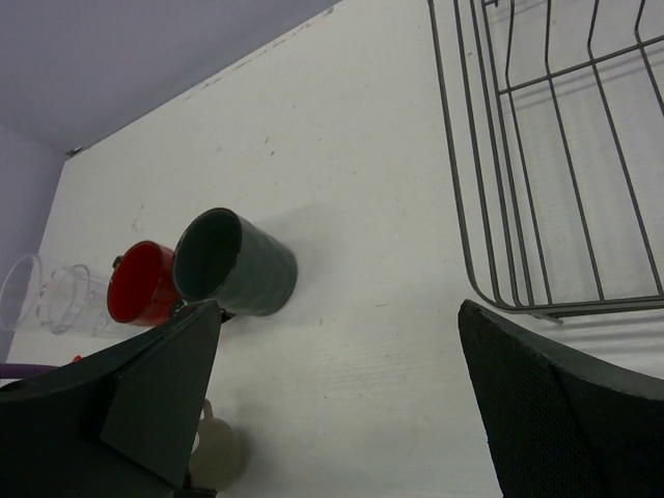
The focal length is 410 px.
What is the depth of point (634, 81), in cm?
30.7
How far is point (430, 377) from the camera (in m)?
0.313
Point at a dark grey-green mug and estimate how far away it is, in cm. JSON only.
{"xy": [233, 275], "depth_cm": 34.2}
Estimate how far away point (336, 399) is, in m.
0.347
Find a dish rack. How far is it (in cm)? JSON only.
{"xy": [556, 130], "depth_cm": 32.5}
